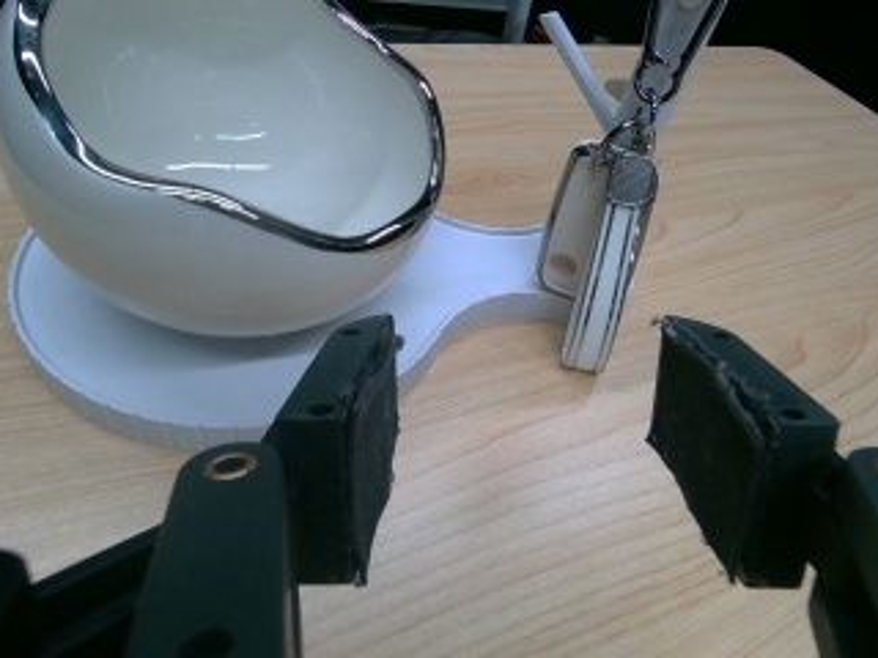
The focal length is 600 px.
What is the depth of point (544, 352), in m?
0.261
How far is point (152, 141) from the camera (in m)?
0.221
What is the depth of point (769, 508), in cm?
7.4
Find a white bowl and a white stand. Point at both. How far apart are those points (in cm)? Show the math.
White bowl: pixel (220, 138), depth ≈ 23.3 cm
White stand: pixel (185, 390), depth ≈ 19.9 cm
Offset in the image plane ≈ 9.6 cm
Depth offset = 23.3 - 19.9 = 3.4 cm
Distance = √(offset in the image plane² + depth offset²) = √(9.6² + 3.4²) = 10.2 cm
